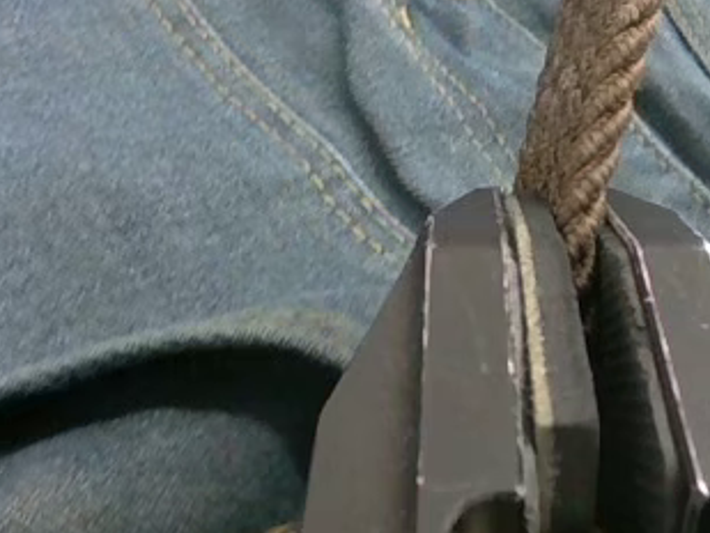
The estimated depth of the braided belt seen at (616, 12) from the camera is eight centimetres.
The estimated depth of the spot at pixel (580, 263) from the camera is eight centimetres.
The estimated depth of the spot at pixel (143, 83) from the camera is twenty-one centimetres.
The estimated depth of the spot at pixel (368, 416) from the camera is six centimetres.
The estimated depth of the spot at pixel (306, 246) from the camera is eighteen centimetres.
